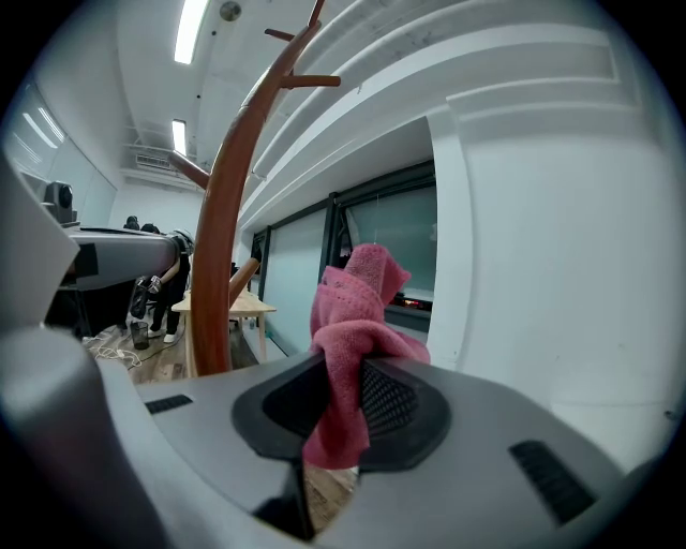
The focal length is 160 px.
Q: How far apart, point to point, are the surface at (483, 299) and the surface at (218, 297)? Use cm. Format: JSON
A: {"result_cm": 55.7}
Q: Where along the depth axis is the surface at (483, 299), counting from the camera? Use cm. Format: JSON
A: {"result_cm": 36.7}
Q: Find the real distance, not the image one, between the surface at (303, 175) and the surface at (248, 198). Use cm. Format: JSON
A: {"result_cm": 109.7}
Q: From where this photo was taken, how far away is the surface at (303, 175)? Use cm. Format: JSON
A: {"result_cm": 110.5}
